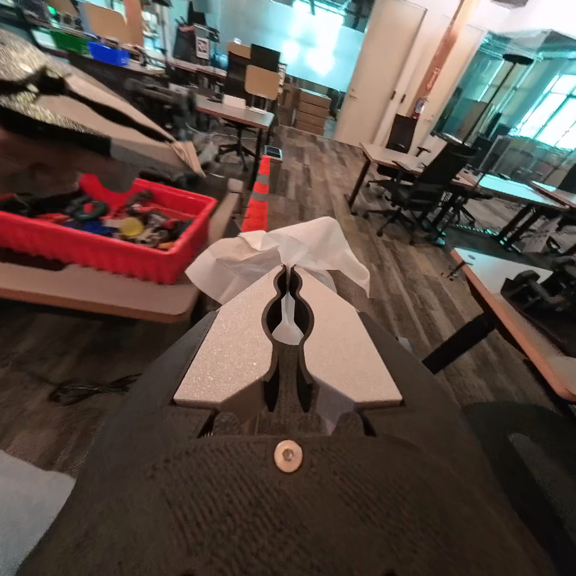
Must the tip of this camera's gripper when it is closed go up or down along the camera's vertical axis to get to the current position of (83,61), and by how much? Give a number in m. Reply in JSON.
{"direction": "up", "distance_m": 0.975}

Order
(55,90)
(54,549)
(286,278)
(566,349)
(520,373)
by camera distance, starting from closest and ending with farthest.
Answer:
1. (54,549)
2. (286,278)
3. (55,90)
4. (566,349)
5. (520,373)

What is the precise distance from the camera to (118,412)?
0.201 feet

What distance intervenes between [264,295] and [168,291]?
0.50 m

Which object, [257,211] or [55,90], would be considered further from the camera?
[257,211]

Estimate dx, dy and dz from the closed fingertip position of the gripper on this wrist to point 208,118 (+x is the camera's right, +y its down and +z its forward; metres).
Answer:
(-1.344, -2.853, 3.924)

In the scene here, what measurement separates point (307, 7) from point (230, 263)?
6873 millimetres

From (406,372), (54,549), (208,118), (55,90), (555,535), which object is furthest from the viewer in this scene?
(208,118)

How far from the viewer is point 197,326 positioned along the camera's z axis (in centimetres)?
8.7

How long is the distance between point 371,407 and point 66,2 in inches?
218.09

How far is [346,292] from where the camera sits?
1898 mm

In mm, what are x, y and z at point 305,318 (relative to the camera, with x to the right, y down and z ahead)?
(7, 13, 101)

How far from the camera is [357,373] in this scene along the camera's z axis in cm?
7.1

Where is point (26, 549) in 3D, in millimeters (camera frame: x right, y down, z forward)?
(-180, 180, 166)

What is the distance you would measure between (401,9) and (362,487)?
23.253 ft

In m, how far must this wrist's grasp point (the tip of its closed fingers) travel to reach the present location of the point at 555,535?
0.90

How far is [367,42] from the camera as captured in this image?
4.76 metres

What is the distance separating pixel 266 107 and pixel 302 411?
3.21 m

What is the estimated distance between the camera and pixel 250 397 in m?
0.07

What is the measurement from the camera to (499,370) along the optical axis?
5.495 ft

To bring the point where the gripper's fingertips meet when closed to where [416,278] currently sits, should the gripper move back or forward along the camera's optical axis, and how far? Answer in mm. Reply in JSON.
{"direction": "forward", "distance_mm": 2129}

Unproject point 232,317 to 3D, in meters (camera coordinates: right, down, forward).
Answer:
(-0.021, 0.011, 0.092)

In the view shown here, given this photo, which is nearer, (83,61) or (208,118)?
(83,61)

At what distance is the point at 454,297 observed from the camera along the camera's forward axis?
2.19 m

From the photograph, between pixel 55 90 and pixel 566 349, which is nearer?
pixel 55 90

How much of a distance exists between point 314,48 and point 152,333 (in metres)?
6.32

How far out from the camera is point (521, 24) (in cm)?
405.4
